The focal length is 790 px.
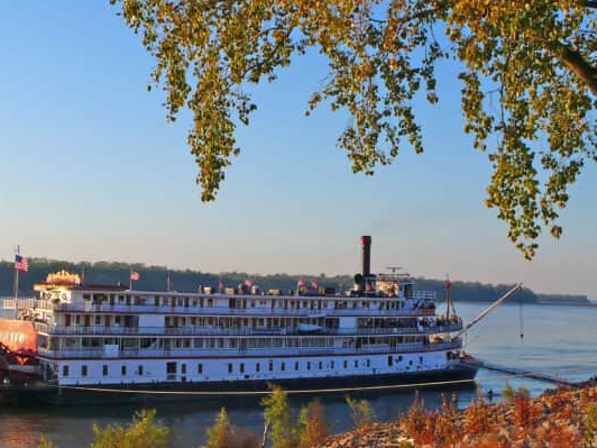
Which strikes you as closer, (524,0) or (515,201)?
(524,0)

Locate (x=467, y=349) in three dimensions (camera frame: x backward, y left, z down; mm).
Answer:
(-72740, -15862, 11822)

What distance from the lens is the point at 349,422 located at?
3116 cm

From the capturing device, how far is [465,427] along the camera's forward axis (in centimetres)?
1136

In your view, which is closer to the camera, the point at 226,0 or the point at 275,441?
the point at 226,0

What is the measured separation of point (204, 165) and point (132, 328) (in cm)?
2849

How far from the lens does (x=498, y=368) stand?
48.1 m

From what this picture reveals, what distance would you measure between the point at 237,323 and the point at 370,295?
9.83 meters

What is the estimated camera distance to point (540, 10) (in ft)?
30.2

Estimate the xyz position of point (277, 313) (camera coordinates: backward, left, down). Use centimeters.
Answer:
(-4275, 113, 493)

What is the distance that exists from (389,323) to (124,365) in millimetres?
16610

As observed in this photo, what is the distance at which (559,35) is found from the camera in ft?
31.8

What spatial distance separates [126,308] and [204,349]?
4.60 metres

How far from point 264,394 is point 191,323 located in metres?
5.18

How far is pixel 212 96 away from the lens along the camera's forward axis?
11352 mm

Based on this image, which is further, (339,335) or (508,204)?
(339,335)

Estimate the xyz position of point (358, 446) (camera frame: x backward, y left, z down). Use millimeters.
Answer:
(-12499, -974, 3609)

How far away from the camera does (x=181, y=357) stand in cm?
3903

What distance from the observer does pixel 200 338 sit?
40.0 metres

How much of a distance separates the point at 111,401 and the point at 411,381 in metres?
18.4

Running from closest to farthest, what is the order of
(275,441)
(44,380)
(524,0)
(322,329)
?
(524,0) → (275,441) → (44,380) → (322,329)

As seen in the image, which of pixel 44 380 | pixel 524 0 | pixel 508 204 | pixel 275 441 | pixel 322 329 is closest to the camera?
pixel 524 0

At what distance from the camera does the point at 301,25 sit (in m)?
11.2
